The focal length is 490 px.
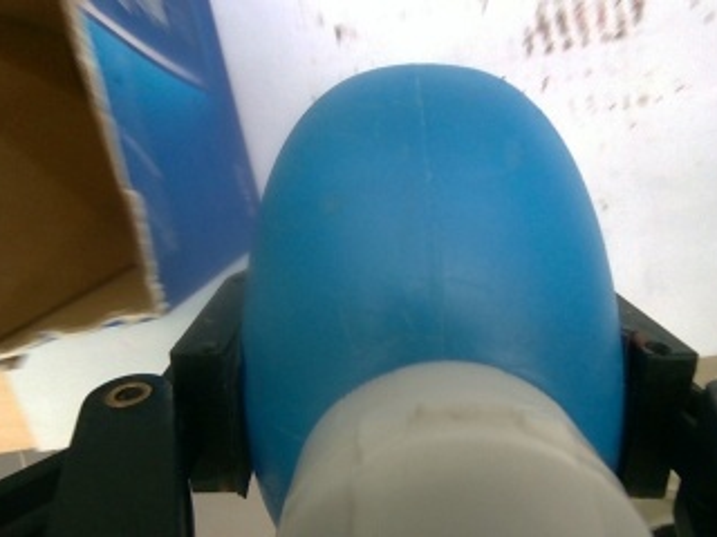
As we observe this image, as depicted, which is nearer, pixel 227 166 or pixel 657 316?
pixel 227 166

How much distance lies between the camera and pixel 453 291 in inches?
2.69

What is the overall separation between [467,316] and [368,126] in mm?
34

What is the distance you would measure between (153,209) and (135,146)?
0.023 meters

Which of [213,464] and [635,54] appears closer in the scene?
[213,464]

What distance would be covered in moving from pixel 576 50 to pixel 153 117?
0.249 metres

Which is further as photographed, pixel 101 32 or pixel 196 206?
pixel 196 206

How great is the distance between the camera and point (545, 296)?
0.233 ft

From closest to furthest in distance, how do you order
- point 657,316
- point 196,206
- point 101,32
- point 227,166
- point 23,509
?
point 23,509 → point 101,32 → point 196,206 → point 227,166 → point 657,316

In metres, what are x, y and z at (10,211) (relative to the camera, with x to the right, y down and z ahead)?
(-0.164, -0.027, 0.228)

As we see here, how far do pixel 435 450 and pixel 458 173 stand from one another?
0.136ft

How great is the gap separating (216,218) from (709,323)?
1.111 feet

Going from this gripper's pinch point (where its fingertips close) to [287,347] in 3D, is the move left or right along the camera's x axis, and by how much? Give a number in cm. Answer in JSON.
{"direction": "left", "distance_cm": 2.1}

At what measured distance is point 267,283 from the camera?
3.01 inches

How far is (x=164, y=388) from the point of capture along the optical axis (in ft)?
0.231

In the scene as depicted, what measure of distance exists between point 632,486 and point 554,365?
0.029 meters

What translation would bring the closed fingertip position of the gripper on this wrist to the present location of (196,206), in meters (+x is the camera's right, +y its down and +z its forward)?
(-0.083, -0.035, 0.104)

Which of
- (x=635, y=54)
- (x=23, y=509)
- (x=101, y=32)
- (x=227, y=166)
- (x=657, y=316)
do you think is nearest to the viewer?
(x=23, y=509)

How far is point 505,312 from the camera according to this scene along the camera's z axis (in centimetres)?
6.9

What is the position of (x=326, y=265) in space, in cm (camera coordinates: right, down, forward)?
(-0.5, 0.0, 7.2)

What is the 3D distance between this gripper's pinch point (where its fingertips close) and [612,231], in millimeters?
266

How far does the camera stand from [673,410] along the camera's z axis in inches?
2.98

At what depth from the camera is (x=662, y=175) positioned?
31.7 cm

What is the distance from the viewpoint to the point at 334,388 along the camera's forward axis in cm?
6.9

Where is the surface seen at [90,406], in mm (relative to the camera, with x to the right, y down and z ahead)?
(-37, 19, 67)

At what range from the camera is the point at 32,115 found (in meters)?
0.253

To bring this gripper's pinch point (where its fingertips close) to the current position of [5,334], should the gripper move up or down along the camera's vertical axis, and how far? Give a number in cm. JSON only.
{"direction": "down", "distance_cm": 2.1}
